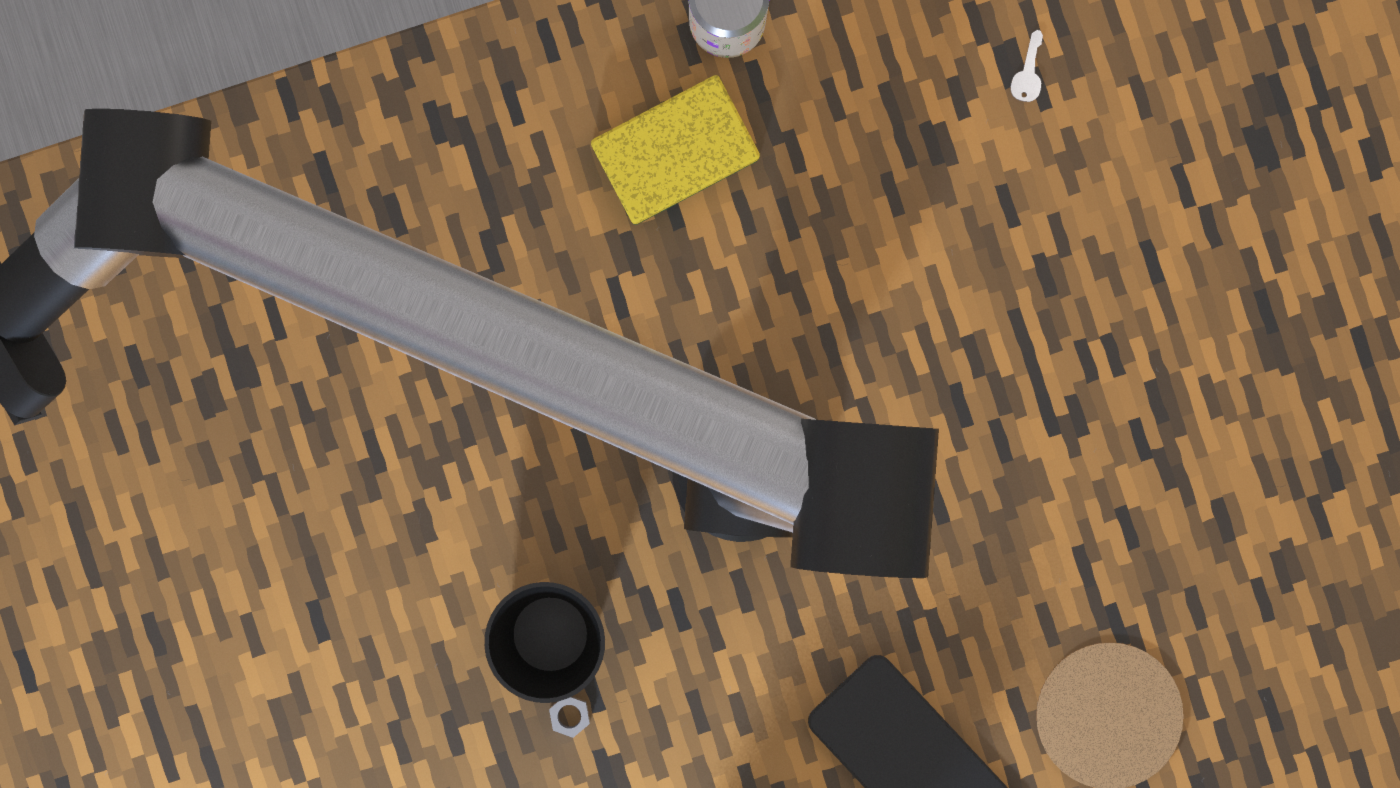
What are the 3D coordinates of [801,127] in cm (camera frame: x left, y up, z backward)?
(-7.1, 18.5, -230.2)

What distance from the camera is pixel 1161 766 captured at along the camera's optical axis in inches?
90.37

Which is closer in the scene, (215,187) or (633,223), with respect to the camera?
(215,187)

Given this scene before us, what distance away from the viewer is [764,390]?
2.301 meters

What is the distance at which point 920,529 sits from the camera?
5.696ft

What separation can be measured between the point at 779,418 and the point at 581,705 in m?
0.580

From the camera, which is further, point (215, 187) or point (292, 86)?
point (292, 86)

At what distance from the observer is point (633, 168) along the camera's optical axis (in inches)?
89.61

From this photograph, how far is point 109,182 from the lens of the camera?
73.62 inches

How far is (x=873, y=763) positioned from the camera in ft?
7.517

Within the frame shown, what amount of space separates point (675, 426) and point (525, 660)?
569 millimetres

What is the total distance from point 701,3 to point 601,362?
1.500 ft

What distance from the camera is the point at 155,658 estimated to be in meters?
2.300

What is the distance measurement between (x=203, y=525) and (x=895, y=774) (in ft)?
1.674

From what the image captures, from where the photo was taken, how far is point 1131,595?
90.56 inches

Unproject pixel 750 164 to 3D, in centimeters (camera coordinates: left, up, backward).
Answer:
(-3.5, 15.9, -229.7)
